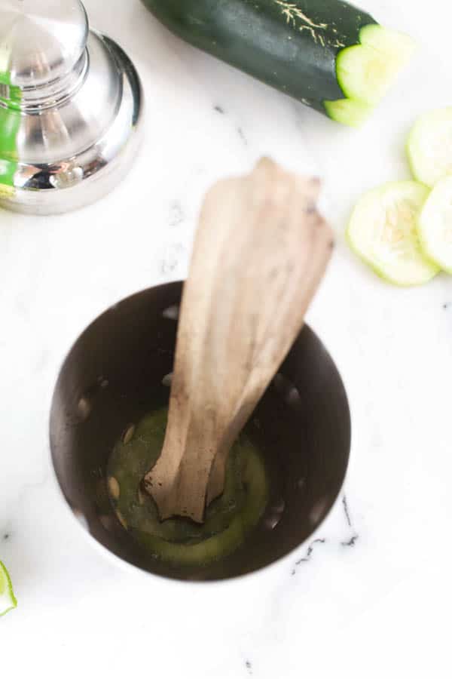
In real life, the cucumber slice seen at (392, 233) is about 0.048 meters long.
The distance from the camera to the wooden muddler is 0.401 meters.
